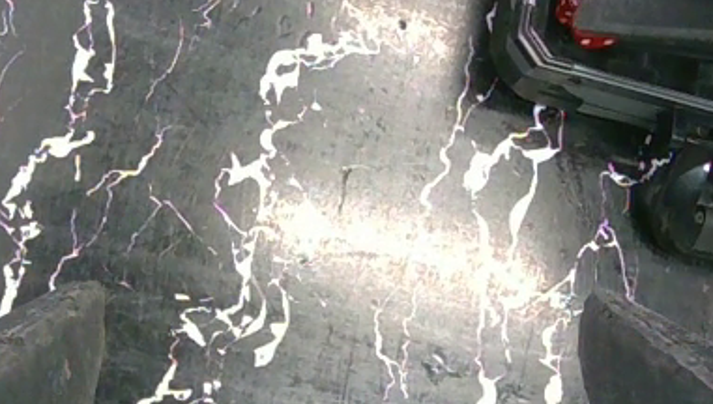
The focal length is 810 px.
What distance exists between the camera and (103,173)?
1.189 feet

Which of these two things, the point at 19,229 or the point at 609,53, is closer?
the point at 19,229

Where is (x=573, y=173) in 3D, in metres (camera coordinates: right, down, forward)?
(0.109, -0.015, 0.408)

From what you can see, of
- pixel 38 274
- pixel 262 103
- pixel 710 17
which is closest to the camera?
pixel 710 17

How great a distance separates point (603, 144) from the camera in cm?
41.4

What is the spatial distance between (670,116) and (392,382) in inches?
6.98

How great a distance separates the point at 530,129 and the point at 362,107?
0.284ft

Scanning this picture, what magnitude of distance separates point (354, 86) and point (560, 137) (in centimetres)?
10.8

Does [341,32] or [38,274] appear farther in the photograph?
[341,32]

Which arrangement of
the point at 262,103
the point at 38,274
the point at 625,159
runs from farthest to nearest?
the point at 625,159
the point at 262,103
the point at 38,274

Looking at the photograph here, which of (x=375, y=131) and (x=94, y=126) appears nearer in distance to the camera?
(x=94, y=126)

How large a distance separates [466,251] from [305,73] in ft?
0.38

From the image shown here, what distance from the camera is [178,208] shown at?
0.37 m

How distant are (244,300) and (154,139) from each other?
0.276ft

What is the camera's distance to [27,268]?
34.9cm

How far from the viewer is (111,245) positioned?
0.36 m

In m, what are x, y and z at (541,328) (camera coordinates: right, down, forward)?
(0.089, 0.061, 0.390)

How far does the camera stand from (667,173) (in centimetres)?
39.2

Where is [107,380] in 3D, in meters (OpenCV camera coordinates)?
(-0.108, 0.077, 0.347)

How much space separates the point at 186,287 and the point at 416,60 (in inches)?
6.15

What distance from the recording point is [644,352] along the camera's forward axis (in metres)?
0.12

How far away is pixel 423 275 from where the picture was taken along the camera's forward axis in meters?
0.38

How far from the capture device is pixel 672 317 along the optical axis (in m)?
0.41
